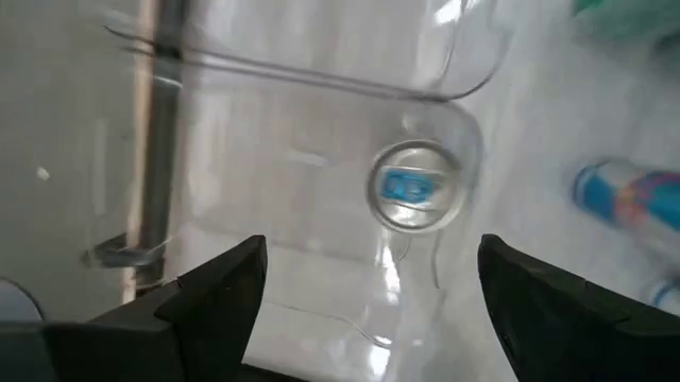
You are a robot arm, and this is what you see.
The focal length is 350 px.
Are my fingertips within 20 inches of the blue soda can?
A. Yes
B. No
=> A.
